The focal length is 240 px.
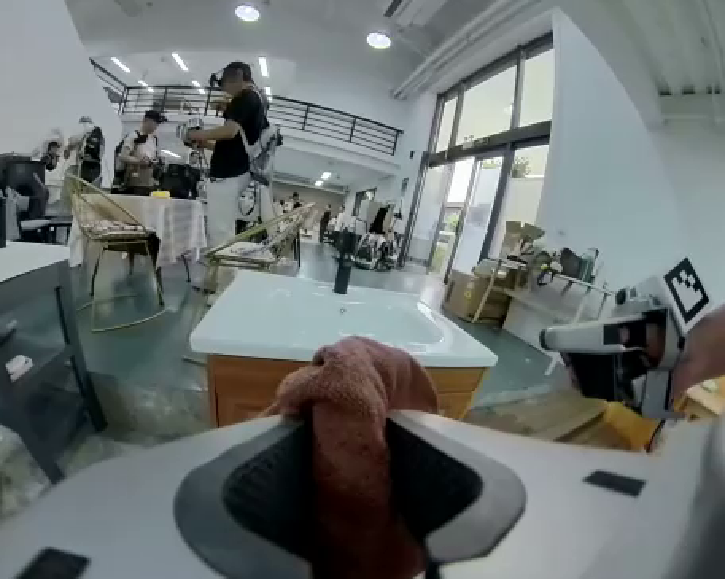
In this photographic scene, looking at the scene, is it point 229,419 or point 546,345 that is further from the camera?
point 229,419

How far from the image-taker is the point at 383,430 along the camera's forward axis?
0.09 m

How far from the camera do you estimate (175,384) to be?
2.310 feet

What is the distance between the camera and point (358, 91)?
4.83 metres

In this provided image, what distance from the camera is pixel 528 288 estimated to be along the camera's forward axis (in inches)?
83.49

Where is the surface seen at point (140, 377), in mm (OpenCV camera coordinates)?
(-830, 333, 660)

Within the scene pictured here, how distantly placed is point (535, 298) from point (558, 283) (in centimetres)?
28.2

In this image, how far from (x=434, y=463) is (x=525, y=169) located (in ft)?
13.12

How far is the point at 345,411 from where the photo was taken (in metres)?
0.08

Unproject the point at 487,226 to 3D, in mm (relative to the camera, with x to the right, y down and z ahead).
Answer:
(1902, -955, 3409)

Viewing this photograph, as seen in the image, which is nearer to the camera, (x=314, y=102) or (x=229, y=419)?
(x=229, y=419)

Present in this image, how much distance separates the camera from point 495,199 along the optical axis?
3280mm

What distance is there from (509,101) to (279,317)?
15.321 ft

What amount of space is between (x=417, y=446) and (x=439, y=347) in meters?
0.44

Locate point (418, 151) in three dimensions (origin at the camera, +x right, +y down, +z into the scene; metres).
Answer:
(1.281, -3.051, 4.888)

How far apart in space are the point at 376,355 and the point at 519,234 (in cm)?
264.7

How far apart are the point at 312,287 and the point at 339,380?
0.61 metres

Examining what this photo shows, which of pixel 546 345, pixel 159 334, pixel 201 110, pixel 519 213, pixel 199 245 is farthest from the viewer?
pixel 201 110

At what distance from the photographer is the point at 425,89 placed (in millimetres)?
4643

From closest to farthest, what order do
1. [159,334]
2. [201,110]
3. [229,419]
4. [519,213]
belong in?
[229,419] < [159,334] < [519,213] < [201,110]

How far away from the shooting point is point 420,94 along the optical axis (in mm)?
4835

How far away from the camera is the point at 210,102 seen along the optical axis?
404.9 cm

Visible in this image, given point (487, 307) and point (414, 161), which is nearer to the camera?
point (487, 307)
